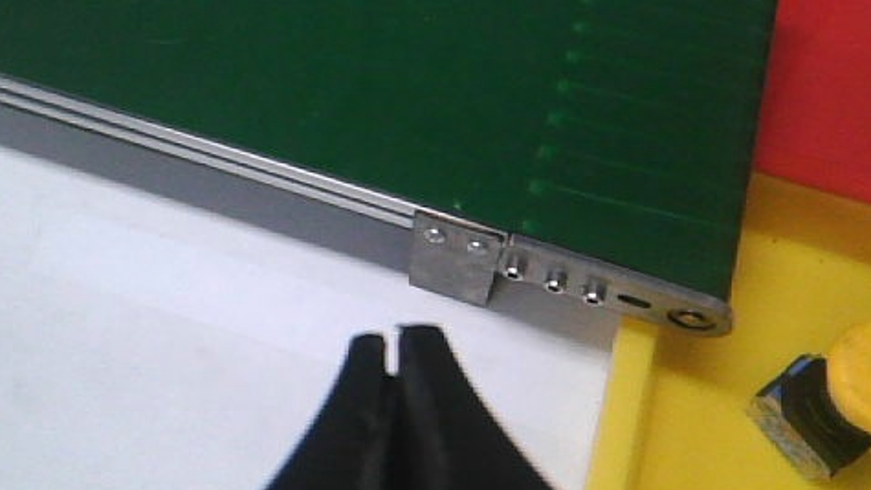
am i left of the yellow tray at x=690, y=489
yes
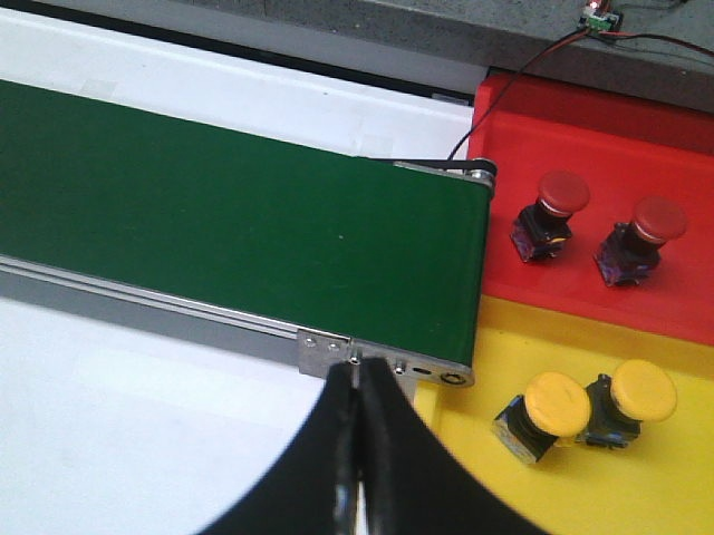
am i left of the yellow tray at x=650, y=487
yes
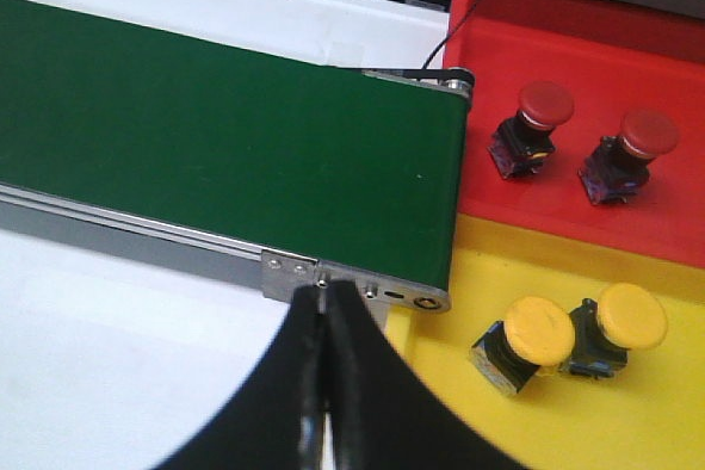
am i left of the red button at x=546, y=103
yes
